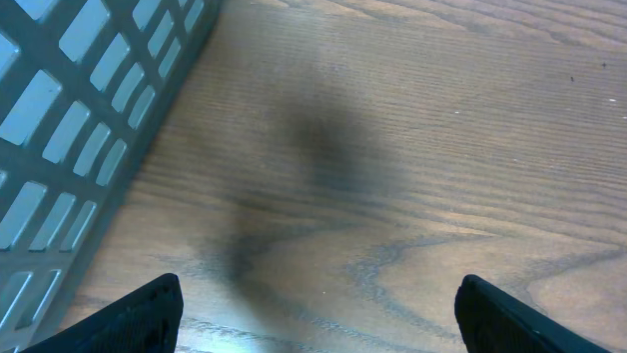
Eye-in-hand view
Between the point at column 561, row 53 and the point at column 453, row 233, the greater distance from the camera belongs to the point at column 561, row 53.
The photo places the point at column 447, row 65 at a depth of 27.2 cm.
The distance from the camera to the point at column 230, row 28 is 26.1 cm.
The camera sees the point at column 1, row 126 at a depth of 10.5 cm.
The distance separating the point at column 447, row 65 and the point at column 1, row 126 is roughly 28.3 cm.
